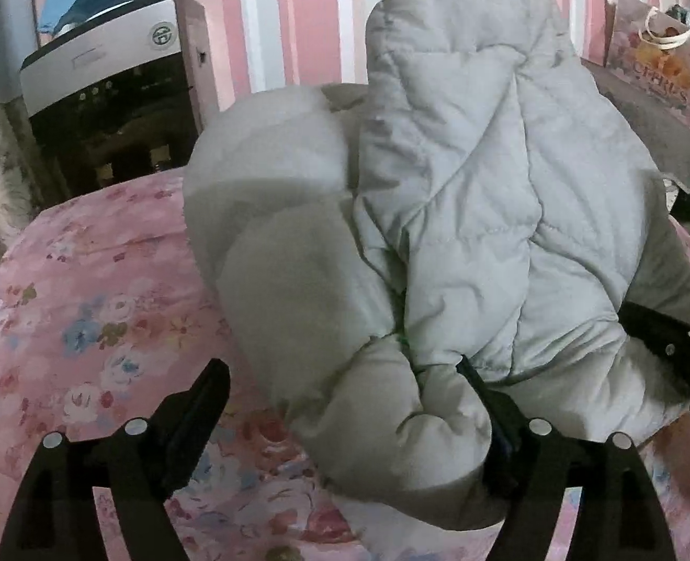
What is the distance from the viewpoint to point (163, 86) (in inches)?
15.88

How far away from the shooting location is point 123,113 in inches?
16.21

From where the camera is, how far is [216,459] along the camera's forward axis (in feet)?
0.437

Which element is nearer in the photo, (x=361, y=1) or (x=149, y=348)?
(x=149, y=348)

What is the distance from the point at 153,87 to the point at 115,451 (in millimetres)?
567

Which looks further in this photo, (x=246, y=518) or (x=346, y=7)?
(x=346, y=7)

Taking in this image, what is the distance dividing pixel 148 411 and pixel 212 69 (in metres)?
0.806

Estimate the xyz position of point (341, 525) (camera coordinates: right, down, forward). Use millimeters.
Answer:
(-1, 106, 111)

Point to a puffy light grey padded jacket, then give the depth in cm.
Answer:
(465, 236), 8.8 cm

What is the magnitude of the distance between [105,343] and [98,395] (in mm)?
44

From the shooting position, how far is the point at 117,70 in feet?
1.145

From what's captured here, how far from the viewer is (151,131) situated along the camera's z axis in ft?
1.541

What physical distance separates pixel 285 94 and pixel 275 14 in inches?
27.74

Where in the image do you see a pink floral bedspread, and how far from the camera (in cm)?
[89,320], 19.6 cm

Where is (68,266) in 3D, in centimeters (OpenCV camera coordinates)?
(-29.0, -1.4, 24.7)

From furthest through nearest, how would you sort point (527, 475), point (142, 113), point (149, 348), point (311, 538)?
point (142, 113), point (149, 348), point (311, 538), point (527, 475)

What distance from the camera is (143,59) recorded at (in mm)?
354

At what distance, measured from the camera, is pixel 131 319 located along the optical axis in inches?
7.83

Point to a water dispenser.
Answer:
(110,100)

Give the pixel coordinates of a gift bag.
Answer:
[658, 58]

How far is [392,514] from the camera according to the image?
3.59 inches
